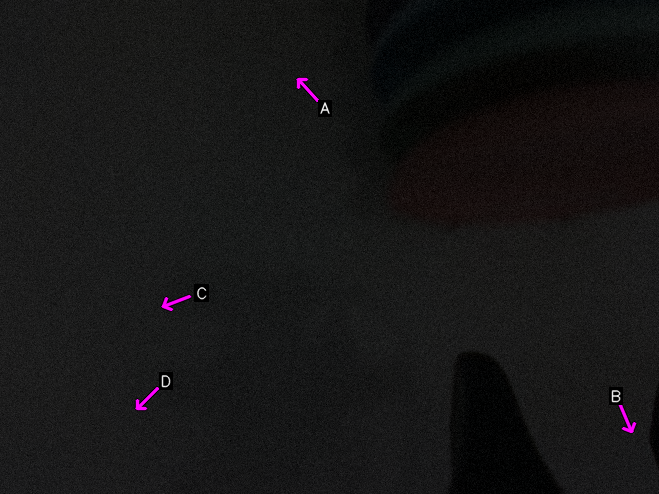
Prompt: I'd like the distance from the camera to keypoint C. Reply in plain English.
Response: Keypoint C has a depth from the camera of 42.9 cm.

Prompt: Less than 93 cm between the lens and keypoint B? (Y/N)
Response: Y.

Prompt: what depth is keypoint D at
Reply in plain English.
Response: From the viewpoint of this photo, keypoint D is 42.1 cm away.

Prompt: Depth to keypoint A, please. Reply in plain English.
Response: Seen from the camera, keypoint A lies at a depth of 45.4 cm.

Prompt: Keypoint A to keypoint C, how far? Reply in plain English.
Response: The actual distance between keypoint A and keypoint C is close to 18.6 cm.

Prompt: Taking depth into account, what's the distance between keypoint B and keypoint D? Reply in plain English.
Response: In the real scene, keypoint B and keypoint D are separated by 33.6 cm, point to point.

